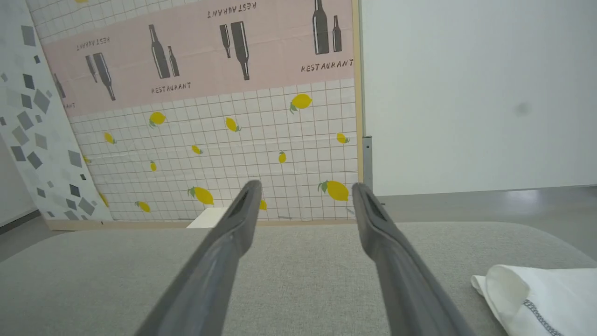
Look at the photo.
Q1. Between the point at [279, 137] and the point at [498, 258], which is nearer the lens?
A1. the point at [498, 258]

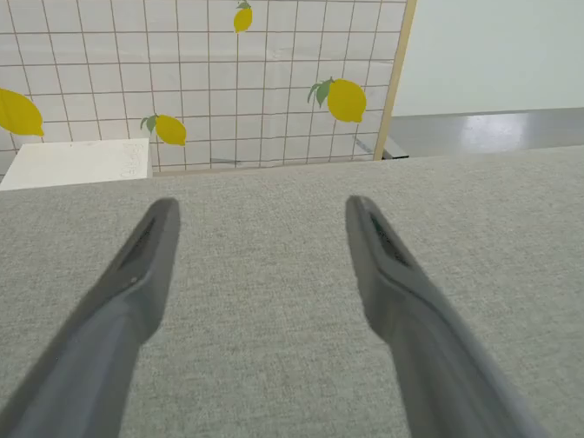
Q2. Between the point at [570, 53] and the cloth backdrop at [39, 13], which is nearer the lens?
A2. the cloth backdrop at [39, 13]

